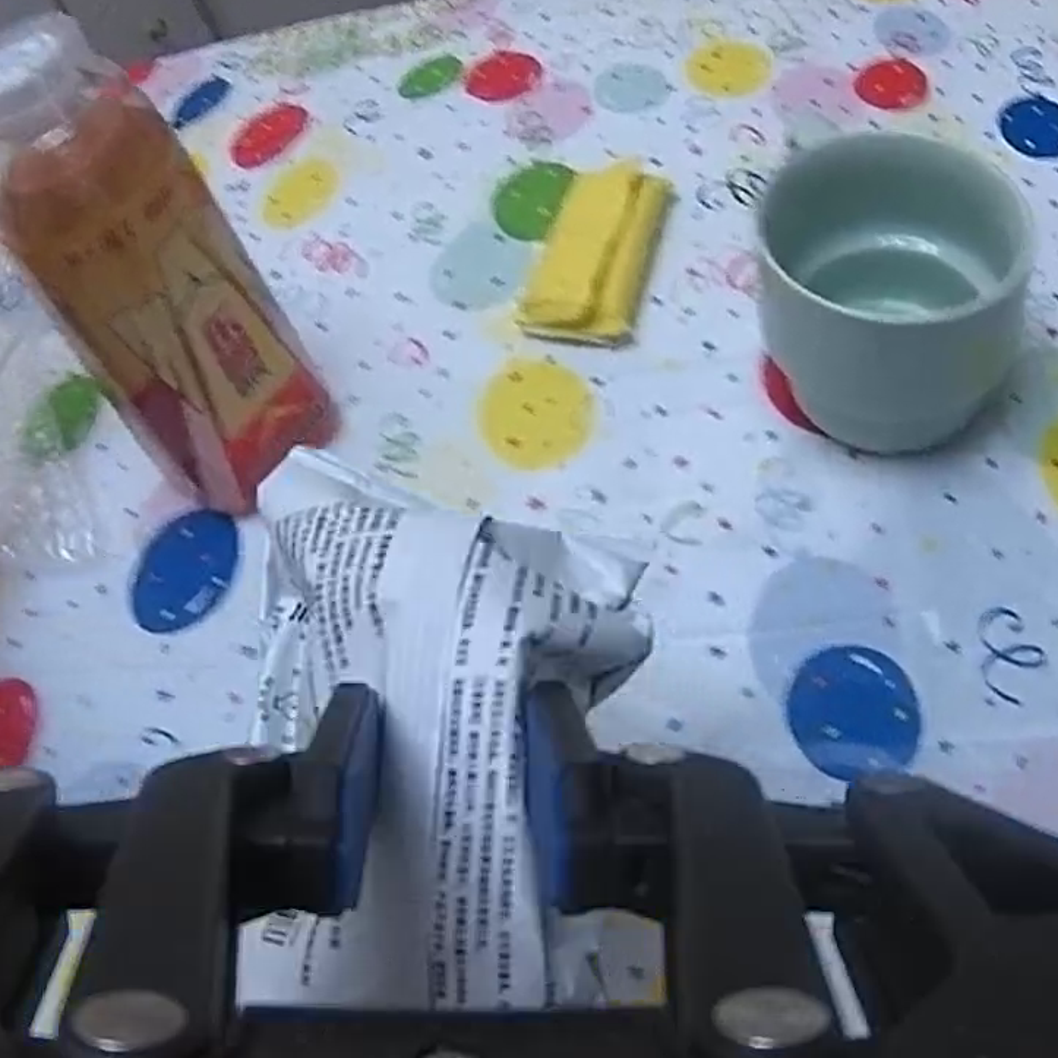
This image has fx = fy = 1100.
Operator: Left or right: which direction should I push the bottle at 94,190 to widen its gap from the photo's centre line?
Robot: left
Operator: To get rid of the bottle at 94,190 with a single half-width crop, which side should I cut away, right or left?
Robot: left
